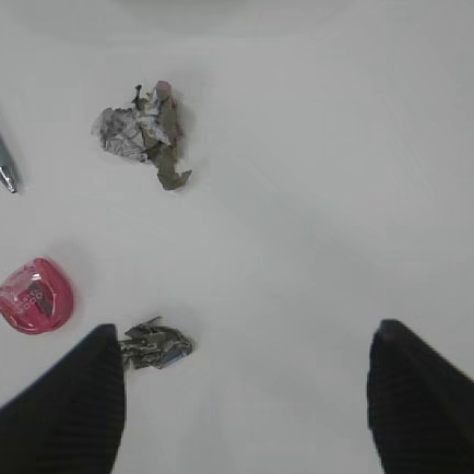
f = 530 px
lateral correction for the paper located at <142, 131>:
left
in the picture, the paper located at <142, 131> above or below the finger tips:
above
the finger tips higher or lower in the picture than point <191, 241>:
lower
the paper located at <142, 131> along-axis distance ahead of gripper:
21.4 centimeters
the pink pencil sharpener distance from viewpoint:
30.8 centimeters
